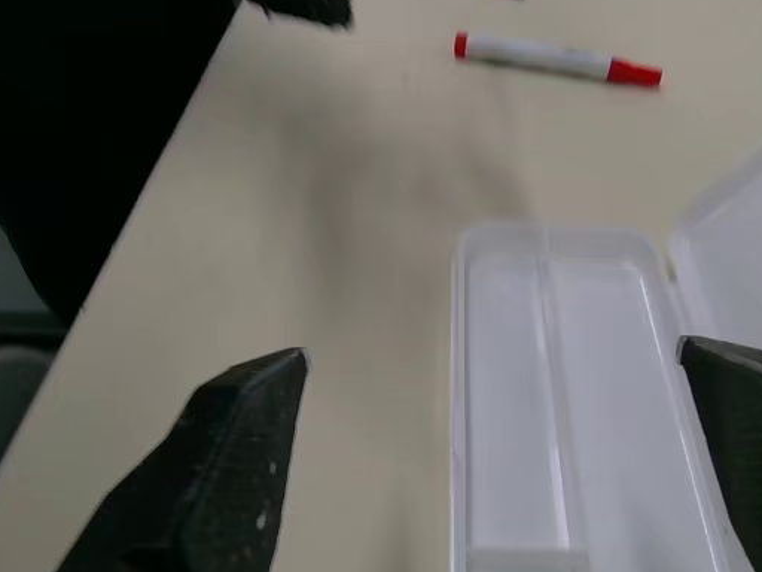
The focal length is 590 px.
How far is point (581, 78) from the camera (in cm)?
35.5
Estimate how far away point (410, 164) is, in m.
0.30
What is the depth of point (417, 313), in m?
0.24
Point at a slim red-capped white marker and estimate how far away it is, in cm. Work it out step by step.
Position in the image: (530, 54)
Edge pixels: (454, 43), (661, 76)
Apparent size = sqrt((661 - 454)^2 + (76 - 43)^2) = 210 px
Real size ≈ 12.7 cm
Depth = focal length * real size / apparent size = 590 * 12.7 / 210 = 35.7 cm
